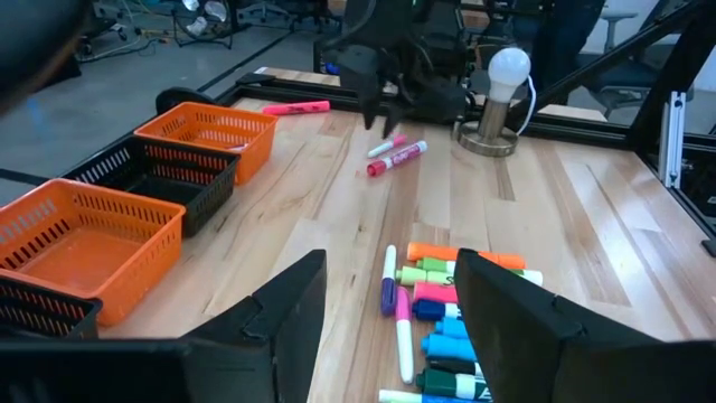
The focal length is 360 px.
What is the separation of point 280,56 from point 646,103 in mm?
3554

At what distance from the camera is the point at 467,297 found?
0.10m

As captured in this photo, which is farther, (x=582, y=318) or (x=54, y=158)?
(x=54, y=158)

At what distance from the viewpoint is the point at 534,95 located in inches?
23.77

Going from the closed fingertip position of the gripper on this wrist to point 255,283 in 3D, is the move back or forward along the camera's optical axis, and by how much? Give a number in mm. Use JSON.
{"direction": "forward", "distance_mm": 237}

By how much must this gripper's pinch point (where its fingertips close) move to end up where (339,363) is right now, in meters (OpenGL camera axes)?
(-0.027, -0.107, -0.178)

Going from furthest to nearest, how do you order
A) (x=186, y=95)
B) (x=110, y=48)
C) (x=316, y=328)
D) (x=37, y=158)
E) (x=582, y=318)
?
(x=110, y=48) > (x=37, y=158) > (x=186, y=95) > (x=316, y=328) > (x=582, y=318)

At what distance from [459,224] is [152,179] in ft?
1.29

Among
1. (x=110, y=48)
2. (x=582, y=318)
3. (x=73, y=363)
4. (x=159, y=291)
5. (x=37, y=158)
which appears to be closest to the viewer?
(x=73, y=363)

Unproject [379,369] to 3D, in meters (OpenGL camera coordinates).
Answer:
(0.015, -0.130, -0.285)

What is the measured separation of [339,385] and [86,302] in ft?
0.63

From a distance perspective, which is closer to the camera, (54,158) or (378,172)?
(378,172)

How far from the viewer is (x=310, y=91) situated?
722mm

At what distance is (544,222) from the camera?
451 mm

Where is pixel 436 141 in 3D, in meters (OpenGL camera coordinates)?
(0.128, 0.106, -0.609)

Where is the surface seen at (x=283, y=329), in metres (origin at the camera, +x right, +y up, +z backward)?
(-0.014, -0.022, -0.064)

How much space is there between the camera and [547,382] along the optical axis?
64 mm

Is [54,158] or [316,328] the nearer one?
[316,328]

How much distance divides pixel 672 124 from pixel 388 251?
0.52m

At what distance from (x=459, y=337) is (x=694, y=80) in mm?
590

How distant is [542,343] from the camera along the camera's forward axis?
2.58 inches

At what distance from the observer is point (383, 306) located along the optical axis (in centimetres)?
32.4

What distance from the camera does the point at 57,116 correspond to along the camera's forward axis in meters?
2.48

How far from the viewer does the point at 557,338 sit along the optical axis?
0.200 ft

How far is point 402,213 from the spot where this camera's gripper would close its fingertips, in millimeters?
340

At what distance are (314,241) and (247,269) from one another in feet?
0.25

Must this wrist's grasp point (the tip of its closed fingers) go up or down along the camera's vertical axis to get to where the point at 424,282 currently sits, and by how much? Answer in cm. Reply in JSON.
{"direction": "down", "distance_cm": 5.5}
